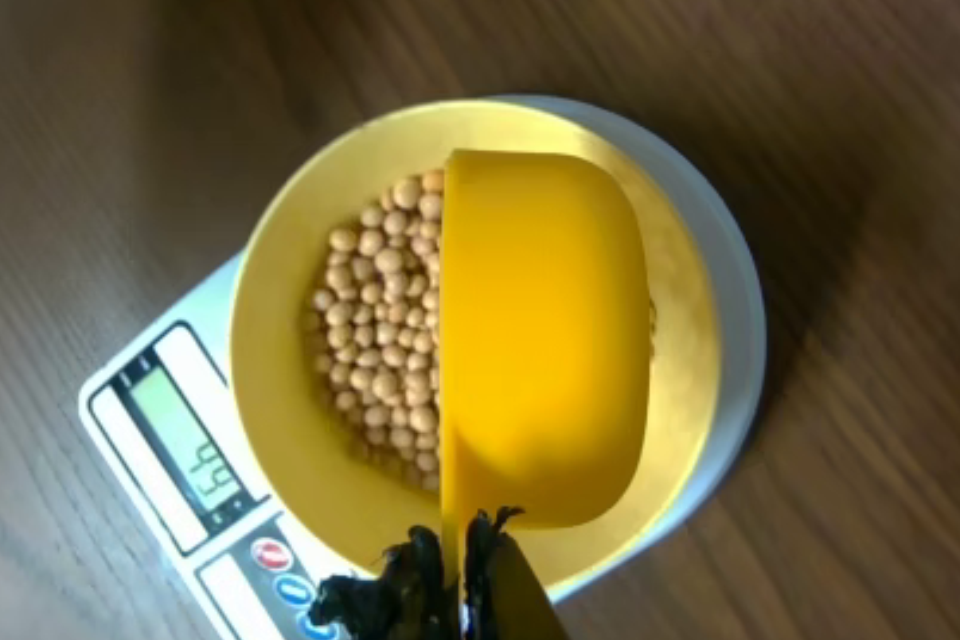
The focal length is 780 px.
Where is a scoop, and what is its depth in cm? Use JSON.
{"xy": [543, 268], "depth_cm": 11.4}
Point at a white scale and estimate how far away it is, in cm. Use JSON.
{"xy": [251, 562], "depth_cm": 26.7}
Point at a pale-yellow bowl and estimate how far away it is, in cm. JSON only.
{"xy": [357, 507], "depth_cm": 20.7}
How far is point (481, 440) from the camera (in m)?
0.11
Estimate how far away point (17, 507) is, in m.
0.30
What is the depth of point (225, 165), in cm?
28.3
